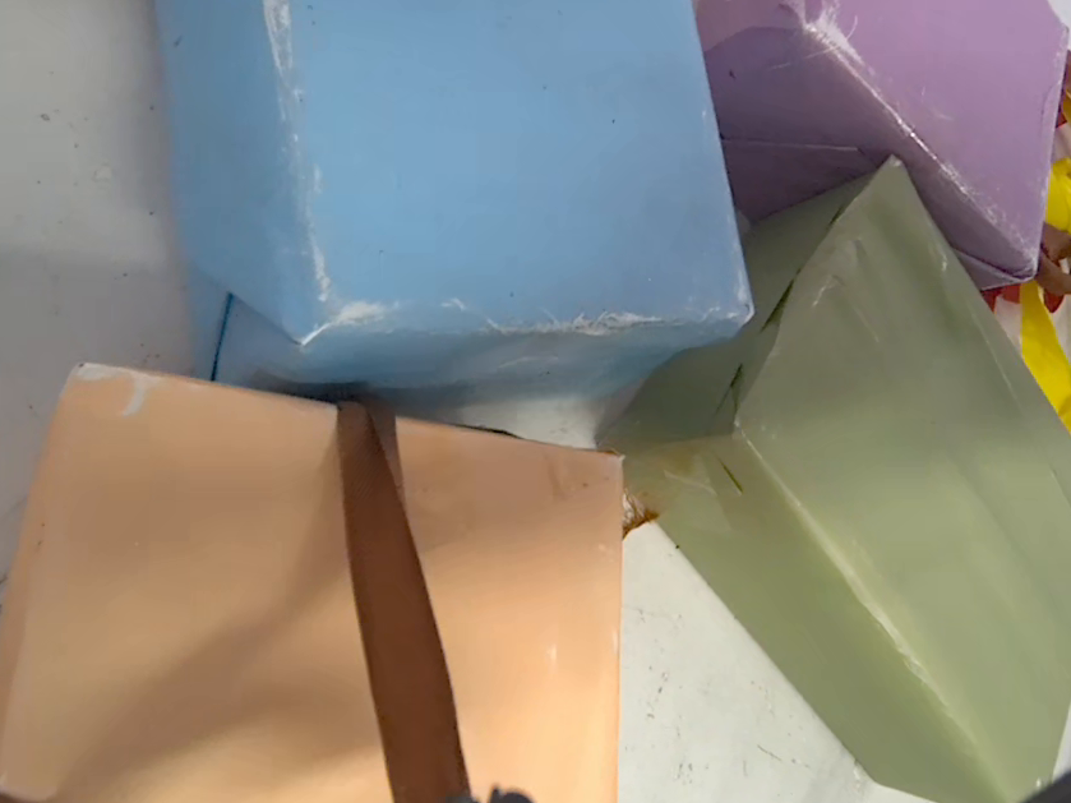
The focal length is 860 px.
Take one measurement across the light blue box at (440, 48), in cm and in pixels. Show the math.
Real size ≈ 13.9 cm
Opposite edges: (166, 76), (694, 24)
Size in pixels = sqrt((694 - 166)^2 + (76 - 24)^2) = 531 px
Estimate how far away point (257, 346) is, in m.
0.186
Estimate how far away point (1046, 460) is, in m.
0.315
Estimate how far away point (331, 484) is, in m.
0.176
